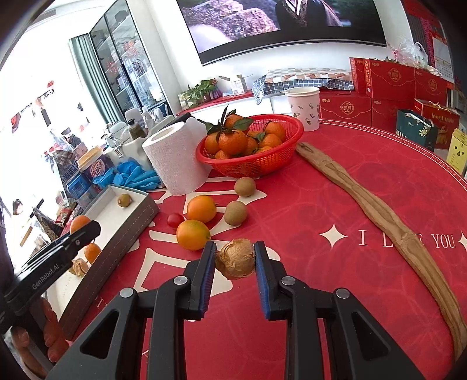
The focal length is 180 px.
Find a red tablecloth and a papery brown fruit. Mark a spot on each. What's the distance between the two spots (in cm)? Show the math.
Red tablecloth: pixel (384, 178), depth ≈ 17.9 cm
Papery brown fruit: pixel (235, 259), depth ≈ 10.0 cm
Offset in the image plane ≈ 20.9 cm
Depth offset = 17.9 - 10.0 = 7.9 cm
Total distance = sqrt(offset in the image plane^2 + depth offset^2) = sqrt(20.9^2 + 7.9^2) = 22.3 cm
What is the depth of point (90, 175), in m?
0.336
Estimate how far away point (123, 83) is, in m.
1.689
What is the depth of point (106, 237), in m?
0.260
